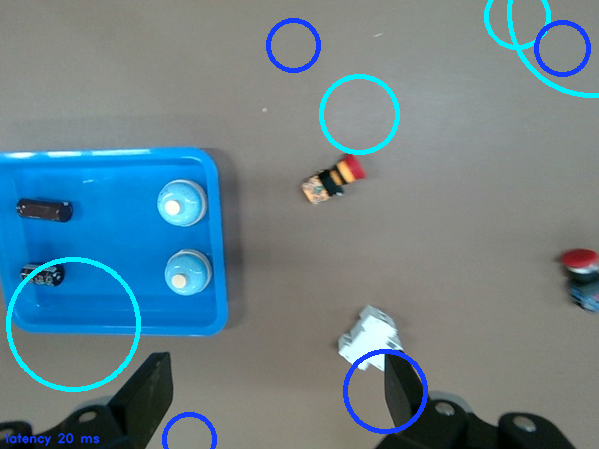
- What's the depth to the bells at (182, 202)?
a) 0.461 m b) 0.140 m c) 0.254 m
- a
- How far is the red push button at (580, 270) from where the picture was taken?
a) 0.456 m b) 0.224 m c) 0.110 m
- a
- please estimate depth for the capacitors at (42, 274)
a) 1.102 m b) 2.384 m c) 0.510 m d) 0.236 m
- c
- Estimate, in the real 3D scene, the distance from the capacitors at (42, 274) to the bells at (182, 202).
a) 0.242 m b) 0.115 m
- a
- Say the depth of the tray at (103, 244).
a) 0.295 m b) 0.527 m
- b
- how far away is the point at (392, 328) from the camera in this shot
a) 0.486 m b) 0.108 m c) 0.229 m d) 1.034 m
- a
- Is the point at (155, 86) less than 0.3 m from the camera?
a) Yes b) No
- b
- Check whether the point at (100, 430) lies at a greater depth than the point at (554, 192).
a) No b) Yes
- a
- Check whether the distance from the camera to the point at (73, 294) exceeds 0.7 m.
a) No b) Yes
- a
